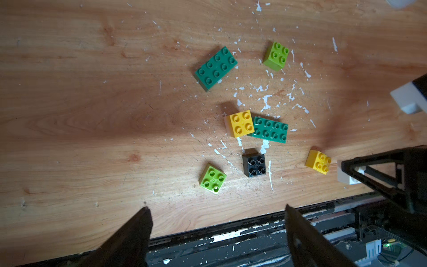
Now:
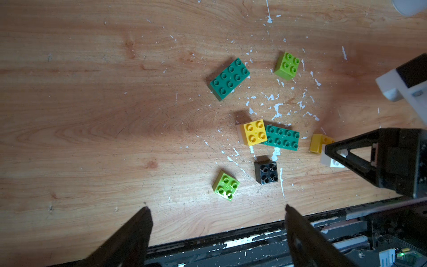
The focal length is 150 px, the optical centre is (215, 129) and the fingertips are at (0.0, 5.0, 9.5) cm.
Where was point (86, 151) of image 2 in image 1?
[62, 144]
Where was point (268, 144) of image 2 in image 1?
[256, 136]
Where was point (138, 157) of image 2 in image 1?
[120, 150]
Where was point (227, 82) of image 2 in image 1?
[213, 71]
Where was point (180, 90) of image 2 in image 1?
[164, 79]
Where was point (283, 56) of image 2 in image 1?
[272, 46]
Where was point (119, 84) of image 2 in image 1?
[98, 73]
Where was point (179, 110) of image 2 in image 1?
[163, 101]
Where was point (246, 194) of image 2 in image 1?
[233, 187]
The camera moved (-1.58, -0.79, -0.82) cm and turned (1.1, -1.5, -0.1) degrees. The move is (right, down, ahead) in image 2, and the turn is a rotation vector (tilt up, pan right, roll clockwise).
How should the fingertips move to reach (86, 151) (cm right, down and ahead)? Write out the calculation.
Same point in image 1: (62, 144)
Lens distortion: small
Corrected for the turn = (62, 144) rotated by (-1.1, 1.5, 0.1) degrees = (69, 146)
Parallax in x = 69 − 86 = -17 px
Pixels from centre = 69 − 215 = -146 px
Depth = (focal length × move right − pixels from centre × move ahead) ÷ parallax = (150 × (-1.58) − (-146) × (-0.82)) ÷ (-17) = (-237 − 119.72) ÷ (-17) = -356.72 ÷ (-17) = 21.0 cm
Right of the camera ≈ -18.2 cm
Down from the camera ≈ 2.9 cm
Offset = (right, down, depth) − fingertips = (-18.2, 2.9, 21.0) − (0.0, 5.0, 9.5) = (-18.2, -2.1, 11.5) cm
If I closed now, would that point be between the fingertips? no
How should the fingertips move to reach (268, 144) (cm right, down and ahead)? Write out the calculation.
Same point in image 1: (256, 136)
Lens distortion: small
Corrected for the turn = (256, 136) rotated by (-1.1, 1.5, 0.1) degrees = (260, 139)
Parallax in x = 260 − 268 = -8 px, too small to triangulate
Depth ≈ 25.1 cm
Right of the camera ≈ 8.8 cm
Down from the camera ≈ 2.3 cm
Offset = (right, down, depth) − fingertips = (8.8, 2.3, 25.1) − (0.0, 5.0, 9.5) = (8.8, -2.7, 15.6) cm
If I closed now, would that point be between the fingertips? no
